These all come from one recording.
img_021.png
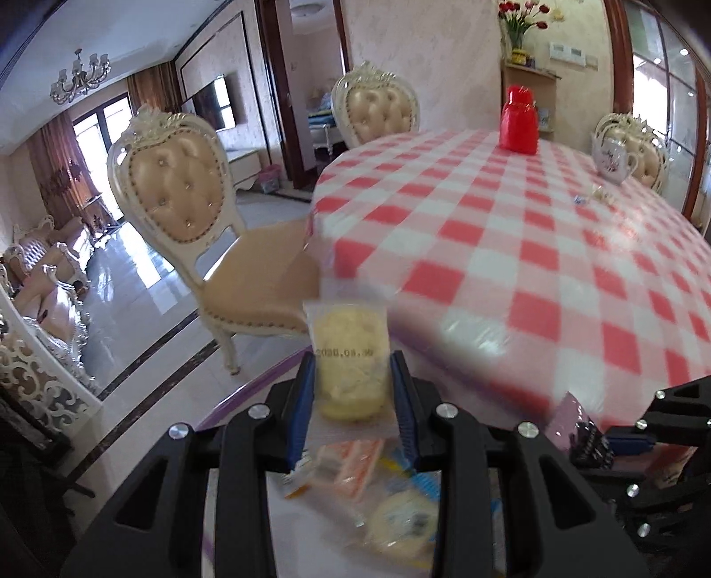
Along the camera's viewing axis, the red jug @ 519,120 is 0.618 metres out.
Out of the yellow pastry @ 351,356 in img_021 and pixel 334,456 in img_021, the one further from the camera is pixel 334,456 in img_021.
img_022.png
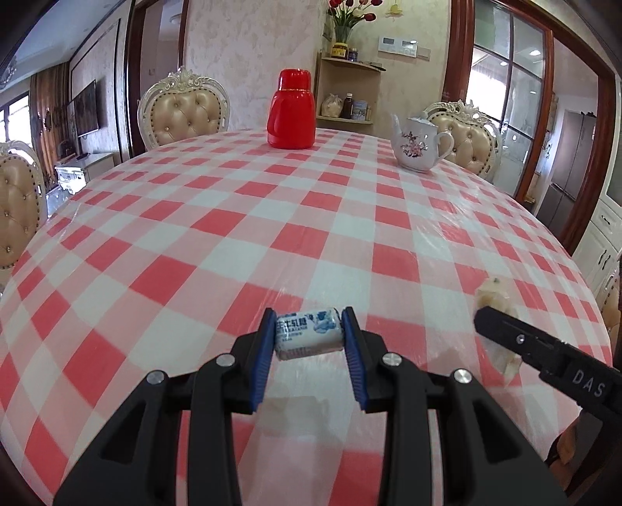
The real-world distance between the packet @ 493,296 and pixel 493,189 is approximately 0.755 metres.
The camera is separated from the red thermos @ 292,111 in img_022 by 0.552 metres.
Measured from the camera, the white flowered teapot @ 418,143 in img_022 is 0.526 metres away.
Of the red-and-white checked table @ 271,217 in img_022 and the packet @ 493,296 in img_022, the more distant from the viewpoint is the red-and-white checked table.
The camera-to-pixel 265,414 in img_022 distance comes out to 0.125 metres.
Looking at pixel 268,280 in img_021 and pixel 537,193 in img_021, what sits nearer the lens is pixel 537,193 in img_021.
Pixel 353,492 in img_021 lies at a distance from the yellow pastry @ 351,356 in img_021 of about 0.172 metres.
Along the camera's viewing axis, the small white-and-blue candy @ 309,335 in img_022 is 0.108 metres out.
